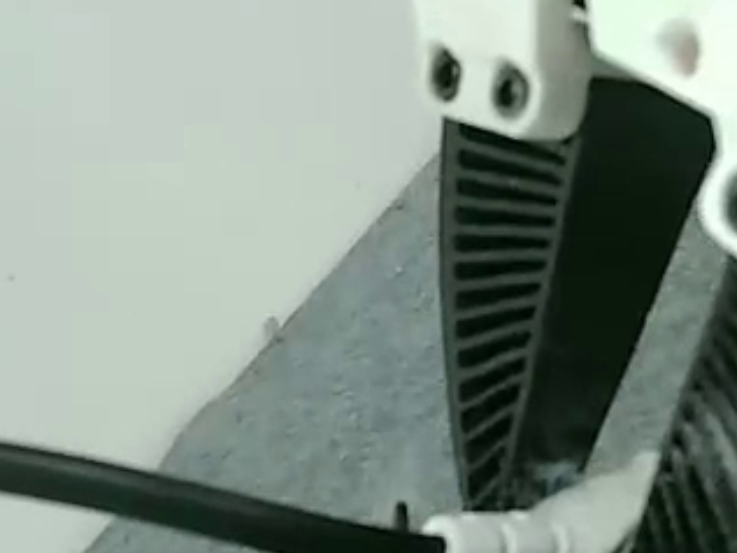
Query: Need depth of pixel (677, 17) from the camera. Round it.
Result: 0.08 m
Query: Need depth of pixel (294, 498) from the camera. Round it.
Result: 0.51 m
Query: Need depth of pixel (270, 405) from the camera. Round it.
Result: 0.60 m
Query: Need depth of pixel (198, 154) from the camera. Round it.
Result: 0.62 m
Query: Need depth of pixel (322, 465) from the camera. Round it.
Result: 0.52 m
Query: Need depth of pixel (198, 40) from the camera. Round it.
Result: 0.63 m
